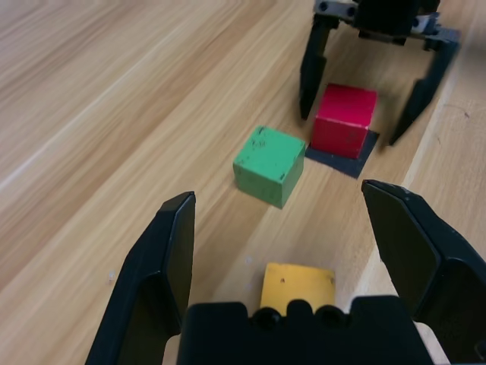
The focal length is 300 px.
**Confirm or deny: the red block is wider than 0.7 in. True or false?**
true

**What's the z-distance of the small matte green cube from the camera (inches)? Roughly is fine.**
8

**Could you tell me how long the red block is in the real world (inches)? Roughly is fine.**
2

